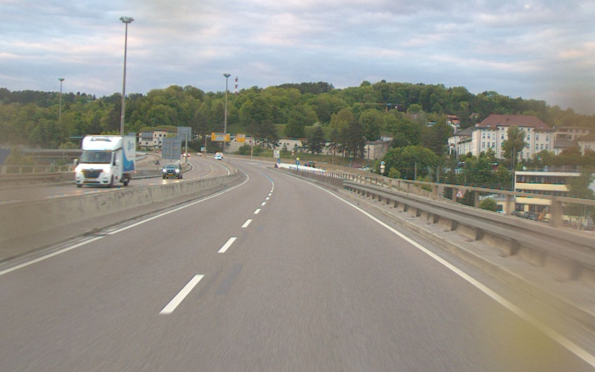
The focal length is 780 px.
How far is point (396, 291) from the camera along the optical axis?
9977mm

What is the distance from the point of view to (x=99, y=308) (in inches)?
344

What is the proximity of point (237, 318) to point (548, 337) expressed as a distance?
10.1 feet

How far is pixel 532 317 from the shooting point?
8.22 m

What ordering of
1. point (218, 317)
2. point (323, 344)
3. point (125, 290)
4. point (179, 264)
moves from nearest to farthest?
point (323, 344)
point (218, 317)
point (125, 290)
point (179, 264)

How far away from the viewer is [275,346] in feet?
23.0

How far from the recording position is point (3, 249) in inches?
535

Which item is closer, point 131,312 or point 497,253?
point 131,312

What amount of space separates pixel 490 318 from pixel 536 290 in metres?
1.62

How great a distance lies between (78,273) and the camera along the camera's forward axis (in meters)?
11.7

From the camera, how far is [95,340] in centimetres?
714

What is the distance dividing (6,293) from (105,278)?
1.60 meters

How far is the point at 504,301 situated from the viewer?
29.9 feet

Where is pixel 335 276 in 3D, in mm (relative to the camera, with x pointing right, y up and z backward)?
(540, -1235, -11262)

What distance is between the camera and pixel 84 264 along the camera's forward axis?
12627mm

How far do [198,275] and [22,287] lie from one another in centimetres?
236

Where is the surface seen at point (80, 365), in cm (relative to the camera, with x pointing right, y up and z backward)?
(-169, -134, -626)

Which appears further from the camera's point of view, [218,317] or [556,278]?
[556,278]

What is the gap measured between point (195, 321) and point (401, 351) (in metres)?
2.41

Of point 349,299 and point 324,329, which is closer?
point 324,329

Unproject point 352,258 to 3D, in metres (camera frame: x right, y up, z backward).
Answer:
(0.95, -1.20, -13.56)

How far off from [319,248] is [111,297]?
6268mm

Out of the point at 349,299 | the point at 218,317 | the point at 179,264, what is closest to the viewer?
the point at 218,317
